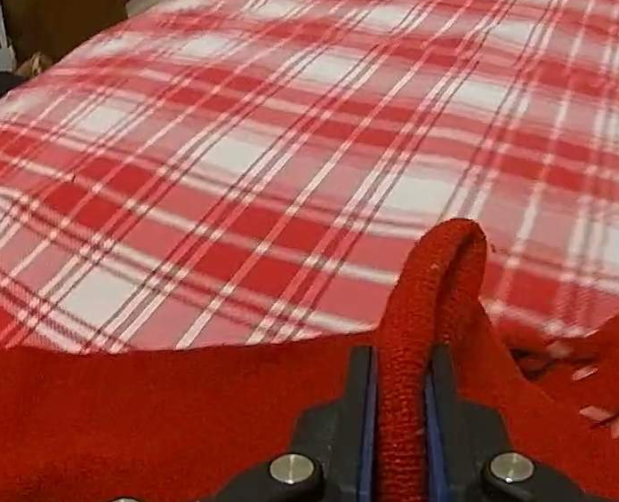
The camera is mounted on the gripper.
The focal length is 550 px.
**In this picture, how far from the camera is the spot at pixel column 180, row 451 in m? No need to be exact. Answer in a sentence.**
The distance from the camera to the spot at pixel column 180, row 451 is 0.28 m.

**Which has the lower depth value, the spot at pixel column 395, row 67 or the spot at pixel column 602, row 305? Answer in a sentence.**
Comparing the spot at pixel column 395, row 67 and the spot at pixel column 602, row 305, the smaller distance from the camera belongs to the spot at pixel column 602, row 305.

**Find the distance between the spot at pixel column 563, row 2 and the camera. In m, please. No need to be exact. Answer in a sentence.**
The depth of the spot at pixel column 563, row 2 is 0.70 m.

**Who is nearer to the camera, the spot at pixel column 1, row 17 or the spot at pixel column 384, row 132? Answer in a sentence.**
The nearer to the camera, of the spot at pixel column 1, row 17 and the spot at pixel column 384, row 132, is the spot at pixel column 384, row 132.

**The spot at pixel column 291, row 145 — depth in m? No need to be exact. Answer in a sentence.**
The estimated depth of the spot at pixel column 291, row 145 from the camera is 0.48 m.

